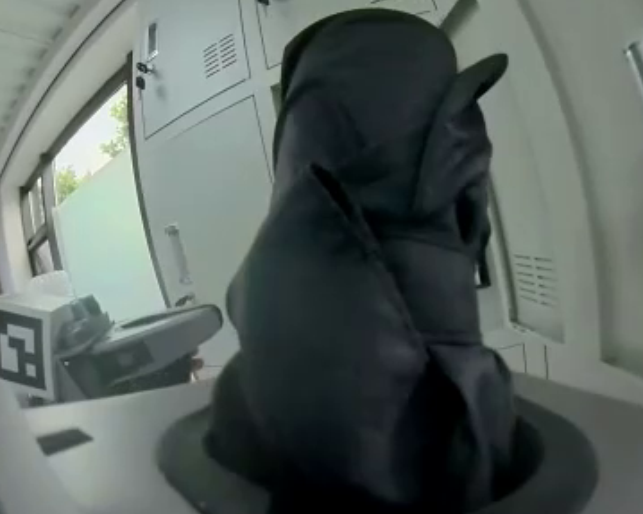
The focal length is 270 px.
The depth of the point at (455, 15) is 21.5 cm.
Between the point at (217, 237) and the point at (348, 0), the one lying at greater depth is the point at (217, 237).
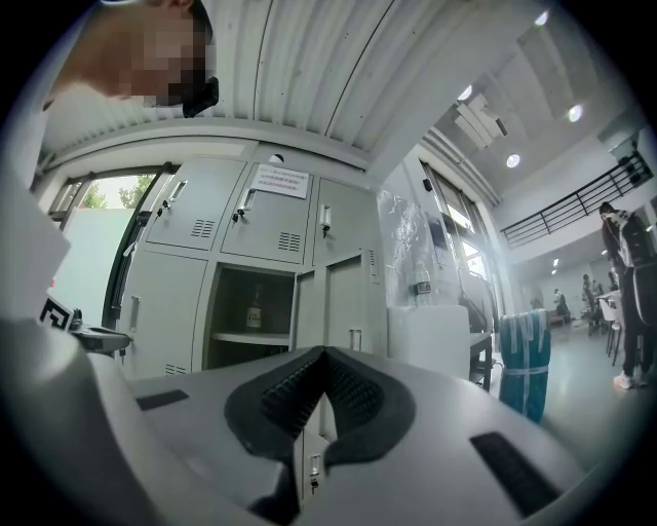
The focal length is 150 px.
The depth of the dark bottle at (254, 308) is 57.1 cm.
Between the point at (255, 175) and the point at (336, 308), the one lying at greater depth is the point at (255, 175).
